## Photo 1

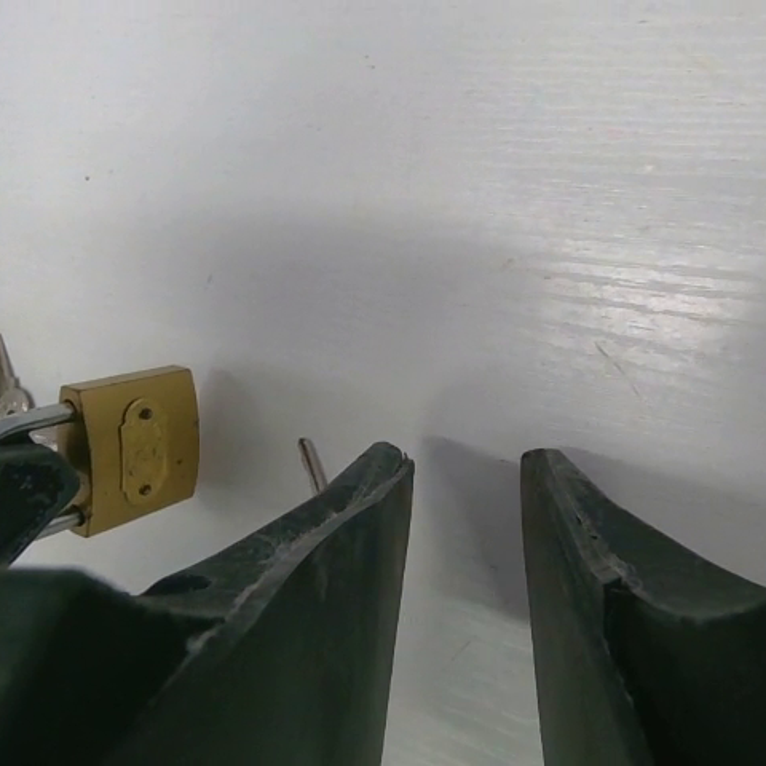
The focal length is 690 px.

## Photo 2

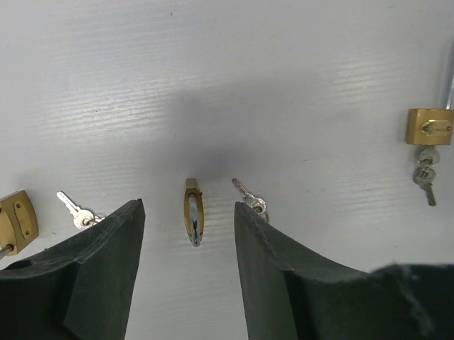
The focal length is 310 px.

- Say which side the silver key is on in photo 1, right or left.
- Left
